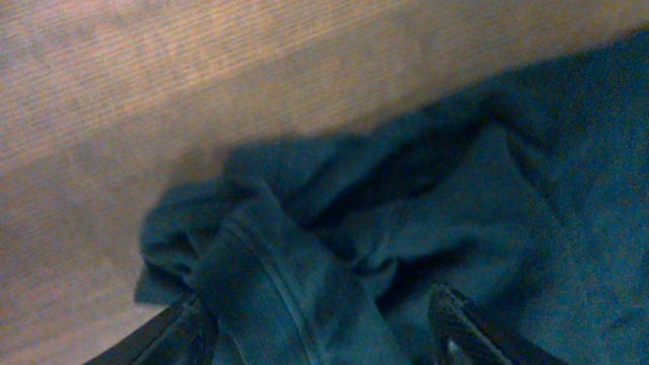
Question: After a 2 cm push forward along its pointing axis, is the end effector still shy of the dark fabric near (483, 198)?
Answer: yep

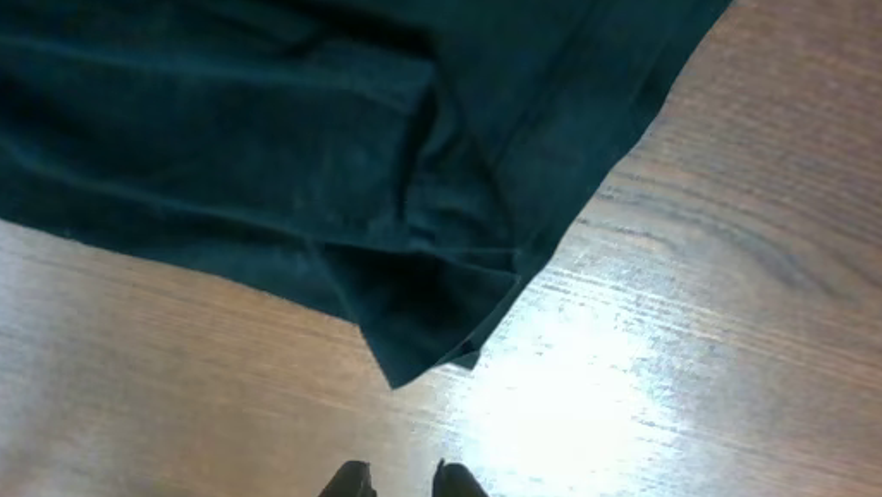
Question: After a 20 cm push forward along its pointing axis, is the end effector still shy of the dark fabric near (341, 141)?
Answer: nope

